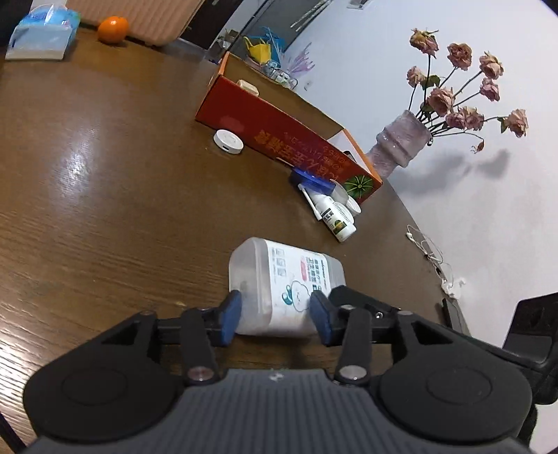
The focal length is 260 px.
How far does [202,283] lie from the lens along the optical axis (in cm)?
17.8

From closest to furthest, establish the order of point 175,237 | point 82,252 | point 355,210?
point 82,252
point 175,237
point 355,210

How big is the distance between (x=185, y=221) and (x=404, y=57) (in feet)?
4.880

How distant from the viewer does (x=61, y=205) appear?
0.135 m

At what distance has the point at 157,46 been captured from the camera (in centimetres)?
40.8

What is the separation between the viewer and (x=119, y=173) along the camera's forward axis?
18.6 centimetres

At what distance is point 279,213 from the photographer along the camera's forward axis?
299mm

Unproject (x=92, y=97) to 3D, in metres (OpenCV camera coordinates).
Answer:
(-0.213, -0.154, 0.213)

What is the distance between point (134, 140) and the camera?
0.722 ft

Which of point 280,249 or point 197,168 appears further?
point 197,168

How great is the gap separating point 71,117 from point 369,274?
0.414 meters

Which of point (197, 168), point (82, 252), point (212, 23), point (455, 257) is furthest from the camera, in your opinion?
point (212, 23)

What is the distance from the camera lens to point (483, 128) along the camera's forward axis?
64.8 centimetres

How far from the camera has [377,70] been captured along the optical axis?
3.990ft

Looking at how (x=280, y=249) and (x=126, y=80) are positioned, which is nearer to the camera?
(x=280, y=249)

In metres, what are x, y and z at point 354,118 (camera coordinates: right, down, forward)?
(0.415, -0.615, 1.275)

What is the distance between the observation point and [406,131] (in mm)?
665

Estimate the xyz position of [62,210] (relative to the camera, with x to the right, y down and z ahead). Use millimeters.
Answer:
(-148, -15, 134)

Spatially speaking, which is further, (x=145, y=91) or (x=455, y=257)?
(x=455, y=257)

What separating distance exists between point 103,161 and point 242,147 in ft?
0.599

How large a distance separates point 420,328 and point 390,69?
1514 mm

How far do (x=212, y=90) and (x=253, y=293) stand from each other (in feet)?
0.853

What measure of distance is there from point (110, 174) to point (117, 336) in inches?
6.23
